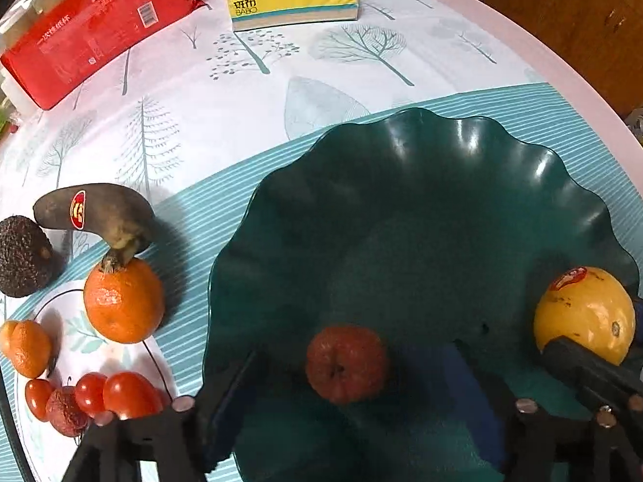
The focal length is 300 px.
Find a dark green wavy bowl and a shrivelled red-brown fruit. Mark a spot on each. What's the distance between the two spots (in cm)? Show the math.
Dark green wavy bowl: pixel (451, 170), depth ≈ 15.6 cm
Shrivelled red-brown fruit: pixel (345, 364), depth ≈ 10.3 cm
Difference in the image plane ≈ 10.6 cm
Depth difference = 15.6 - 10.3 = 5.3 cm
Distance = √(difference in the image plane² + depth difference²) = √(10.6² + 5.3²) = 11.9 cm
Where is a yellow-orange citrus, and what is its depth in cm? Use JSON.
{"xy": [585, 312], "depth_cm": 8.9}
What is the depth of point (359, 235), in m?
0.148
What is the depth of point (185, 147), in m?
0.175
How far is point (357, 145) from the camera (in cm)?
14.5
